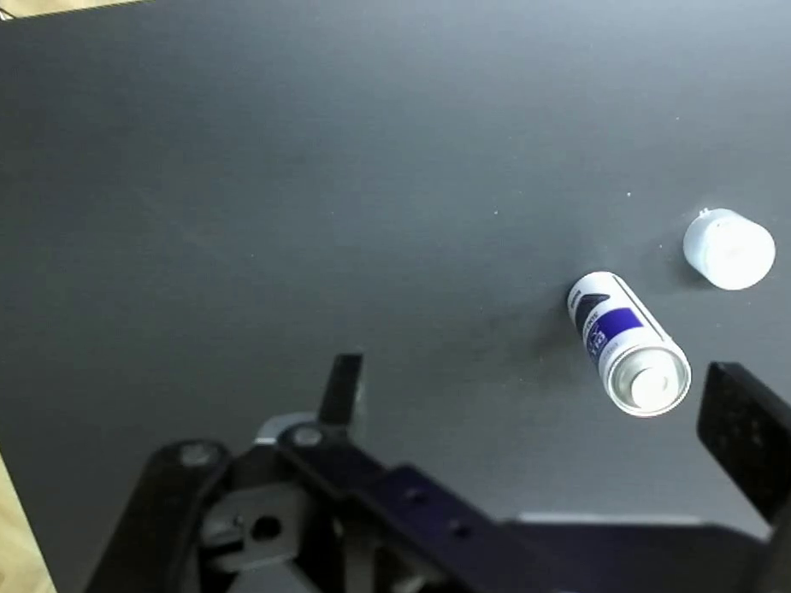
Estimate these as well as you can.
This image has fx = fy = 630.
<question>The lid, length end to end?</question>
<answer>8.5 cm</answer>
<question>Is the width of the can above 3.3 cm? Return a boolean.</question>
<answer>true</answer>
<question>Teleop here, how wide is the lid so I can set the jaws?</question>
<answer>6.0 cm</answer>
